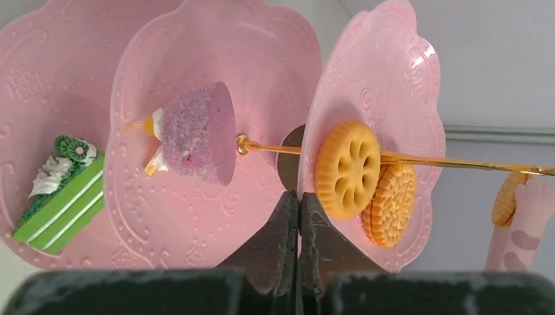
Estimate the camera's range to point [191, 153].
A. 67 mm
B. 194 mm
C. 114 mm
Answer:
B
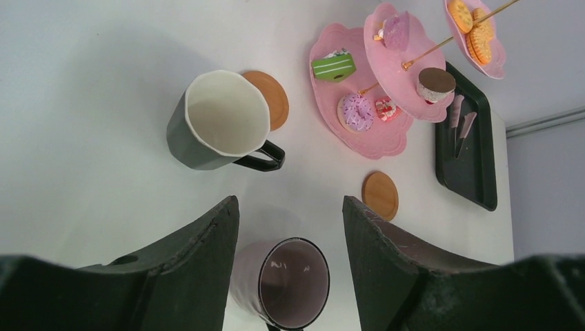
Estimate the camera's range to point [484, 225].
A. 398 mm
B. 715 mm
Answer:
B
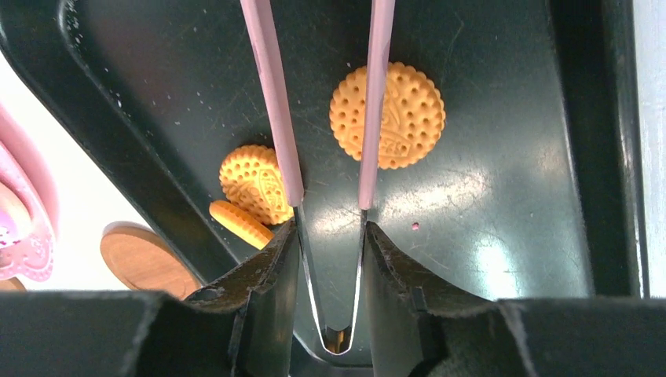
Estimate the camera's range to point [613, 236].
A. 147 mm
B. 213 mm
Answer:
A
